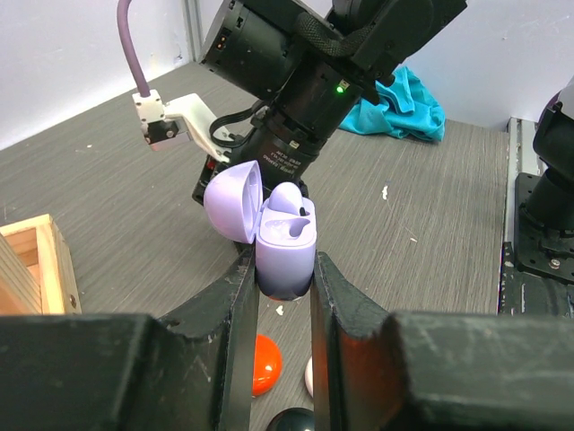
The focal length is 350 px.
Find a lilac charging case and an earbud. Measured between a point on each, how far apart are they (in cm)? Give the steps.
Lilac charging case: at (283, 233), depth ≈ 11.6 cm
Earbud: at (285, 199), depth ≈ 13.3 cm
Gap across the image ≈ 1.2 cm
Depth gap = 13.3 - 11.6 = 1.7 cm
Distance = sqrt(gap across the image^2 + depth gap^2) = sqrt(1.2^2 + 1.7^2) = 2.1 cm
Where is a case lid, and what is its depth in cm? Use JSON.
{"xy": [234, 193], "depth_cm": 11.1}
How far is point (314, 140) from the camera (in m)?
0.276
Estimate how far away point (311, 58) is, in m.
0.248
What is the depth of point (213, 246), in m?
0.398
